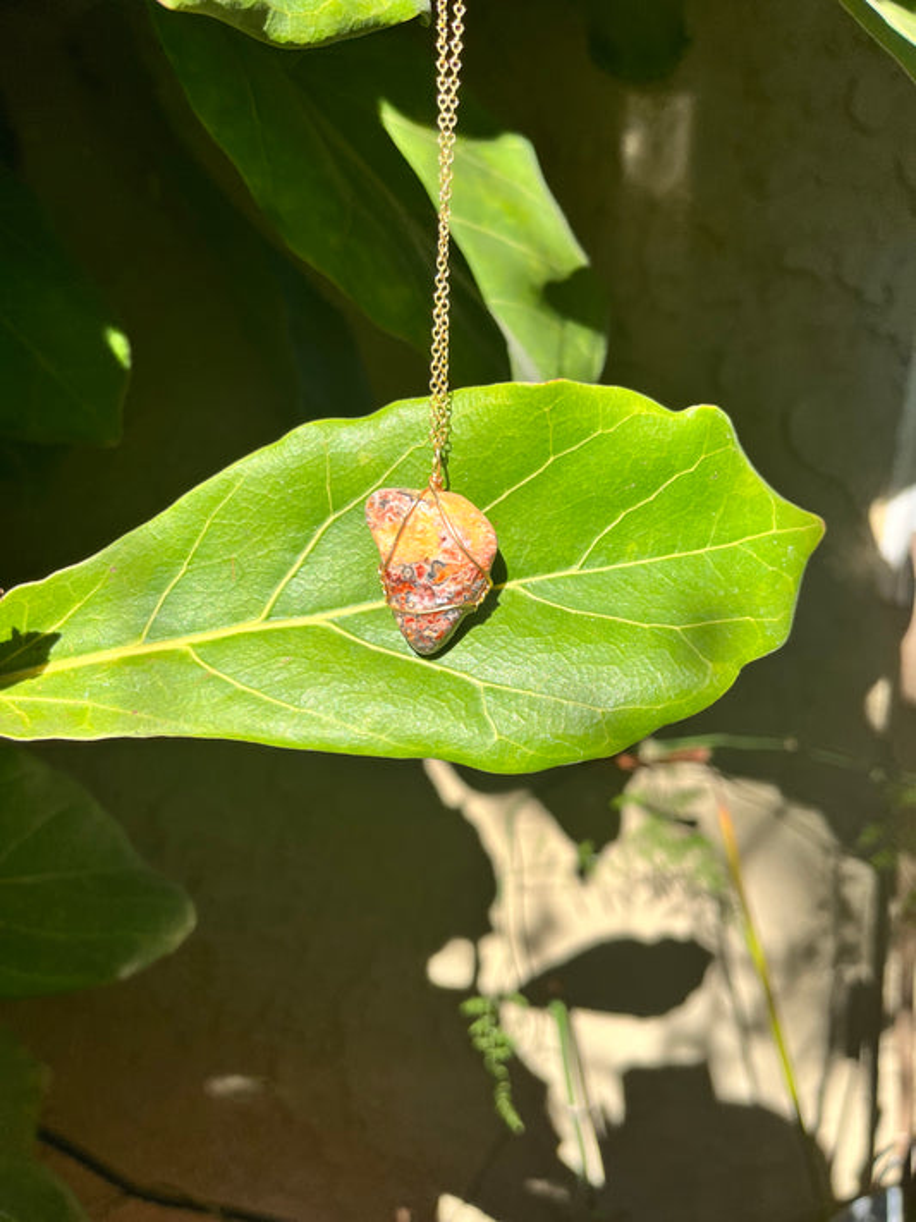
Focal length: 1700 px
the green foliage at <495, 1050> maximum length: 3.9 cm
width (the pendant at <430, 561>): 2.2 cm
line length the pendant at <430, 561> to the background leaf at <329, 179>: 8.5 cm
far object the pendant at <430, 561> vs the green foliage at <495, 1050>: the green foliage
